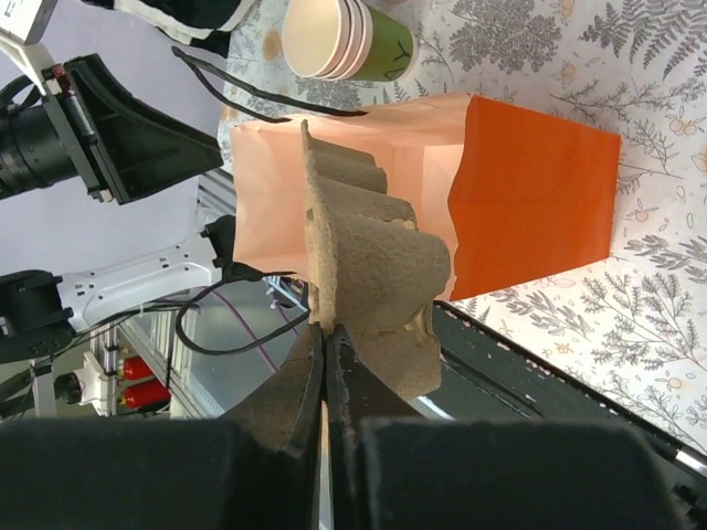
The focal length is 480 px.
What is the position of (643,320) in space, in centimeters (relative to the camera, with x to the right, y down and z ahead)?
(26.0, 5.0, 43.9)

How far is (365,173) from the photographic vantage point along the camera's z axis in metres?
0.187

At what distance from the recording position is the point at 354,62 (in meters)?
0.487

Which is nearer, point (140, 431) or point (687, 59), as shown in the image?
point (140, 431)

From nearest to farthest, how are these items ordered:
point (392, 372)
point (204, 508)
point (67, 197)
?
1. point (204, 508)
2. point (392, 372)
3. point (67, 197)

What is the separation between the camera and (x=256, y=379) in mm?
883

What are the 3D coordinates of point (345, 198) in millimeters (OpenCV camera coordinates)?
(-3, -23, 163)

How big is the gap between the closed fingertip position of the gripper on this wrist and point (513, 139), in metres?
0.194

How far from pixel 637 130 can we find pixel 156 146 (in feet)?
1.321

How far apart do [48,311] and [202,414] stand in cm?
59.3

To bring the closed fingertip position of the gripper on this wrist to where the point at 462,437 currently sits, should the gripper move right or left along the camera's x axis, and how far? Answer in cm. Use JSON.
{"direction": "right", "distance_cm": 1.6}

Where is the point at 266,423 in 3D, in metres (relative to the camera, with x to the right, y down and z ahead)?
(-0.013, 0.024, 0.072)

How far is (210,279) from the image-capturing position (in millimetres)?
631

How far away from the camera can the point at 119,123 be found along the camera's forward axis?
33.9 centimetres

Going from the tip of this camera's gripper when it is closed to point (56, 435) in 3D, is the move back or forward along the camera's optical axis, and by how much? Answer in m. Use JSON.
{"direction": "back", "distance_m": 0.117}

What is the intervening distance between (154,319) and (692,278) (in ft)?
3.636

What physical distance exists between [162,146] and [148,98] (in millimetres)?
532

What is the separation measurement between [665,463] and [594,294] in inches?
6.20

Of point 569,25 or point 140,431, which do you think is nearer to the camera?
point 140,431

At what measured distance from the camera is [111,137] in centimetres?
33.9

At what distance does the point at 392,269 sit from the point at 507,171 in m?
0.169

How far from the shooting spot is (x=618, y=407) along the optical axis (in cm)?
46.2

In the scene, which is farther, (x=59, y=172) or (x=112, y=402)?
(x=112, y=402)

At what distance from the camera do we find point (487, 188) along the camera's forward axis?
0.279 metres

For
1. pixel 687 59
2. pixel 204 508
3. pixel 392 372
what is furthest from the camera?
pixel 687 59

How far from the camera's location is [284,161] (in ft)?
1.285

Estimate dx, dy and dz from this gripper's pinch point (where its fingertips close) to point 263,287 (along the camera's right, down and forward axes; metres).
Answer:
(-0.149, 0.019, 0.679)
